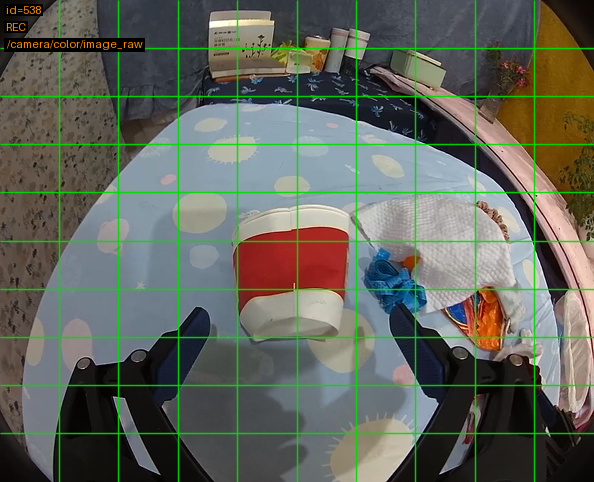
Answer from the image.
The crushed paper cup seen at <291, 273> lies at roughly twelve centimetres from the camera.
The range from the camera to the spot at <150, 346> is twelve centimetres.
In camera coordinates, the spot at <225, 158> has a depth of twenty-four centimetres.
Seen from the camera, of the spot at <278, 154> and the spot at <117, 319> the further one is the spot at <278, 154>.
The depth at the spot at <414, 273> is sixteen centimetres.
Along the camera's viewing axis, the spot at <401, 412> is eleven centimetres out.
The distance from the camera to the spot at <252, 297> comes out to twelve centimetres.
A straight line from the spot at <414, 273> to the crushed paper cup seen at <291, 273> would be ten centimetres long.
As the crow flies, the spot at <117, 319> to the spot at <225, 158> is twenty centimetres.
